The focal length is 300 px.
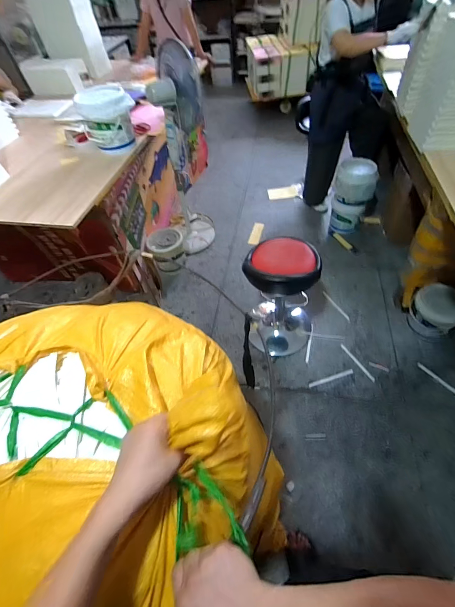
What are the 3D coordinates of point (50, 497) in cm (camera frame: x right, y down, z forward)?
(-25.4, 27.8, 44.2)

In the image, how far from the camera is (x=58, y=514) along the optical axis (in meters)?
0.434

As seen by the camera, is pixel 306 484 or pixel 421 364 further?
pixel 421 364

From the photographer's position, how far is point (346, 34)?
54.97 inches

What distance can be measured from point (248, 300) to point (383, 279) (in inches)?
34.48

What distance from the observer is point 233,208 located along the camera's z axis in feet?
8.037

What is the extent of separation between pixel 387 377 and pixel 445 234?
73.5 cm

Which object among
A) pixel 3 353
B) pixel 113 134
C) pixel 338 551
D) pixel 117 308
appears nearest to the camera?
pixel 3 353

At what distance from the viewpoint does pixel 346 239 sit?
2.077m

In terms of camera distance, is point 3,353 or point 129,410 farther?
point 3,353

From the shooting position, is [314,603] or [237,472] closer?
[314,603]

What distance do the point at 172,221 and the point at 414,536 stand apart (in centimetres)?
232.0

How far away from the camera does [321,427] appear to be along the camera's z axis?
1.423 meters

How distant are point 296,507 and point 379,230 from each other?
5.576 feet

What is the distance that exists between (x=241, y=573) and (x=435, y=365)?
158.1 cm

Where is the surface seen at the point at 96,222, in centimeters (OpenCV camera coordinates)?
(-66.0, -41.2, 154.8)

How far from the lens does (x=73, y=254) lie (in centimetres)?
183.6

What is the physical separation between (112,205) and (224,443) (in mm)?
1377

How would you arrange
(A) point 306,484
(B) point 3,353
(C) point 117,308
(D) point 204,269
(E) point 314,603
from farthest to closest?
(D) point 204,269, (A) point 306,484, (C) point 117,308, (B) point 3,353, (E) point 314,603

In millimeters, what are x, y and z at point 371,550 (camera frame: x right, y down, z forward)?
(544, 933, 1104)

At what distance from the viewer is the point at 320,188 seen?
2.193 metres

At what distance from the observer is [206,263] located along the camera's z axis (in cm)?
207.5

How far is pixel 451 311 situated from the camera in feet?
4.893
